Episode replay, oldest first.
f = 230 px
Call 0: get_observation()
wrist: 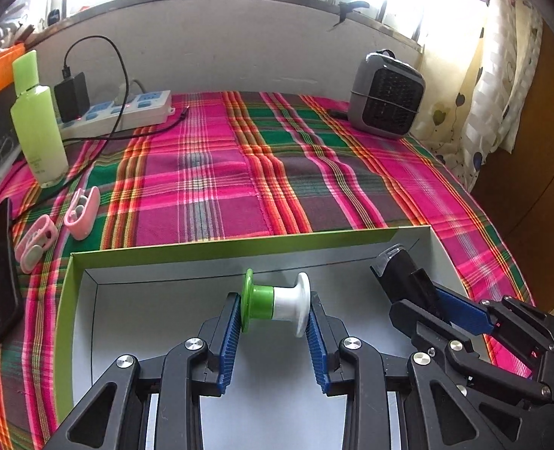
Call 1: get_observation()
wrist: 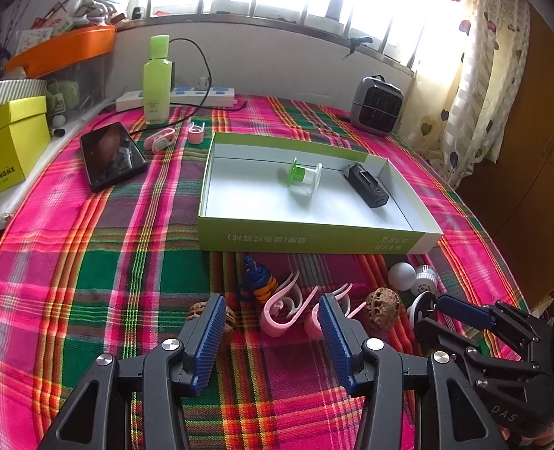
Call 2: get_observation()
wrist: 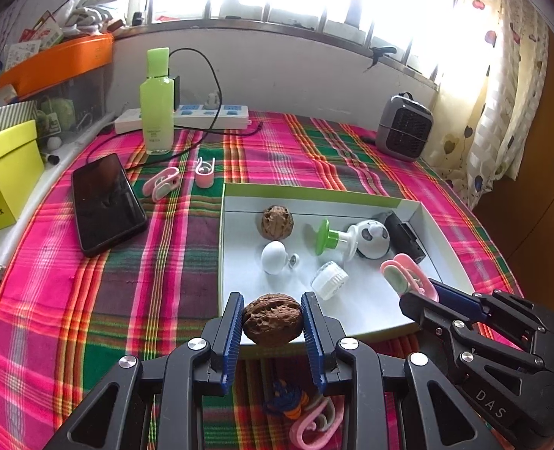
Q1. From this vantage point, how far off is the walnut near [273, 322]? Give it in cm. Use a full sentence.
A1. The walnut near [273, 322] sits 9.8 cm from the camera.

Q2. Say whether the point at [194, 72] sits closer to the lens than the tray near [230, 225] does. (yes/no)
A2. No.

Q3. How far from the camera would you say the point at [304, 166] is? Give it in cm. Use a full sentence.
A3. The distance from the camera to the point at [304, 166] is 31.9 cm.

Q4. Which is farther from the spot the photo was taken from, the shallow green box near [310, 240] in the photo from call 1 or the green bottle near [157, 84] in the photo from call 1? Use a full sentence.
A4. Of the shallow green box near [310, 240] in the photo from call 1 and the green bottle near [157, 84] in the photo from call 1, the one farther from the camera is the green bottle.

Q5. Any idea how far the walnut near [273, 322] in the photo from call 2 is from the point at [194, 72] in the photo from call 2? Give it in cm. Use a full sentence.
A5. From the walnut near [273, 322] in the photo from call 2 to the point at [194, 72] in the photo from call 2 it is 57.4 cm.

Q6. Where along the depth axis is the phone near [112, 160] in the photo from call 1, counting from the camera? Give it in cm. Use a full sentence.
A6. The estimated depth of the phone near [112, 160] in the photo from call 1 from the camera is 22.0 cm.

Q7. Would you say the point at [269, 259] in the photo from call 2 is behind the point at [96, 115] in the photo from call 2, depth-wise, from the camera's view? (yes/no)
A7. No.

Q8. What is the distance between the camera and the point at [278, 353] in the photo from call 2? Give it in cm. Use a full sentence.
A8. The point at [278, 353] in the photo from call 2 is at a depth of 12.9 cm.

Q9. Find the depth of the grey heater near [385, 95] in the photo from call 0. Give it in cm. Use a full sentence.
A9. The camera's distance to the grey heater near [385, 95] in the photo from call 0 comes out to 27.7 cm.

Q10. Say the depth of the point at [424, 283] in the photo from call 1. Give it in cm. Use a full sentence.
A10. The range from the camera to the point at [424, 283] in the photo from call 1 is 17.1 cm.

